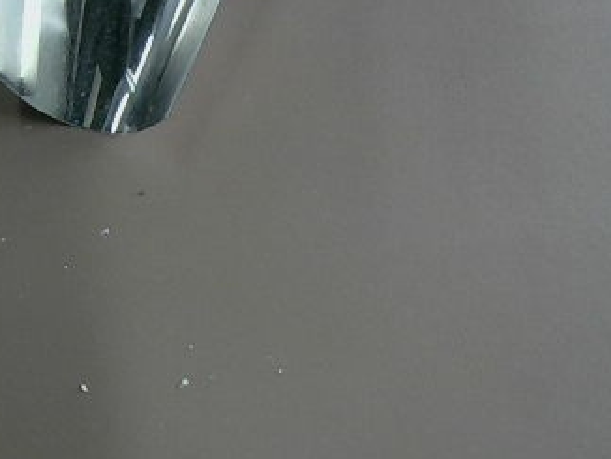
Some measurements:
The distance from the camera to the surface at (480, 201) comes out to 35 centimetres.
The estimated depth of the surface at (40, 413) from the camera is 35 centimetres.
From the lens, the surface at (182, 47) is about 31 centimetres away.
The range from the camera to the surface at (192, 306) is 34 centimetres.
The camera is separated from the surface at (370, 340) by 35 centimetres.
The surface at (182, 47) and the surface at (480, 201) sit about 13 centimetres from each other.
